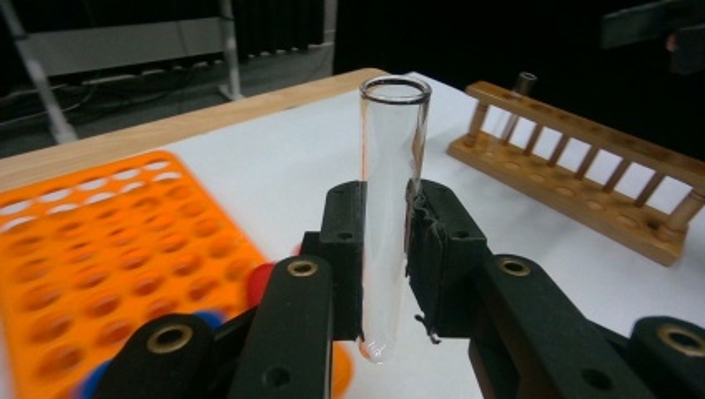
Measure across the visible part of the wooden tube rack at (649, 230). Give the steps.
Physical span ≈ 9.2 cm
Edges: (560, 212), (594, 121)
Span in the image = sqrt((594 - 560)^2 + (212 - 121)^2) = 97 px
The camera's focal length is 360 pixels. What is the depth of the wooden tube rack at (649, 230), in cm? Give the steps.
Distance from the camera = focal length * physical span / span in the image = 360 * 9.2 / 97 = 34.1 cm
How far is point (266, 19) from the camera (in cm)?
220.8
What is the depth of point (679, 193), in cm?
42.5
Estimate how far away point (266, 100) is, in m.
0.545
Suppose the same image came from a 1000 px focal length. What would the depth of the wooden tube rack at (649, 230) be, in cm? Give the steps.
Distance from the camera = focal length * physical span / span in the image = 1000 * 9.2 / 97 = 94.8 cm
